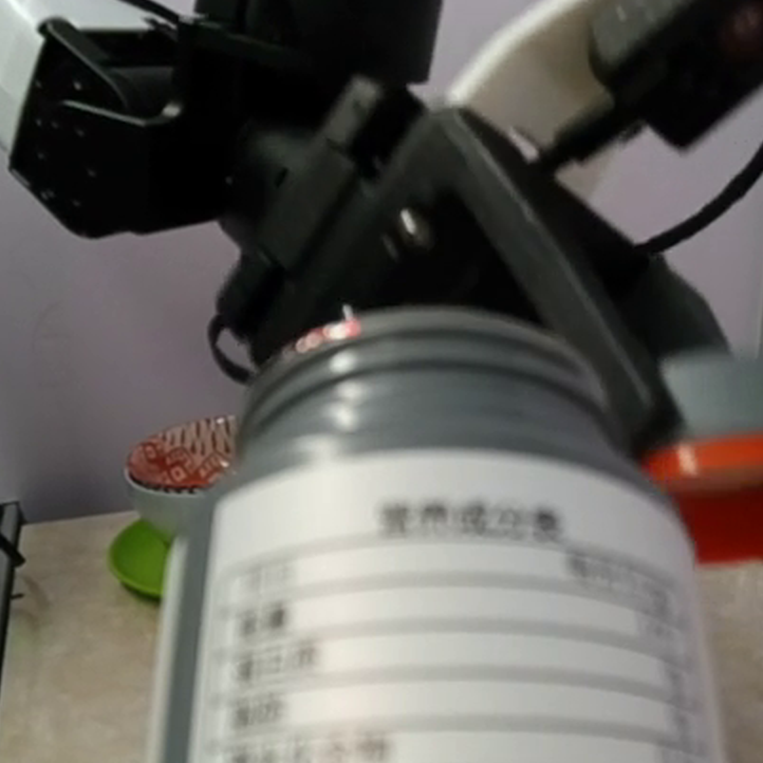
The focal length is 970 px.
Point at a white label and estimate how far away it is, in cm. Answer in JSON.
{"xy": [456, 701], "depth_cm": 6.3}
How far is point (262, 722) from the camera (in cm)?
6.5
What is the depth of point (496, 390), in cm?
8.1
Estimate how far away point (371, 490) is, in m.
0.072
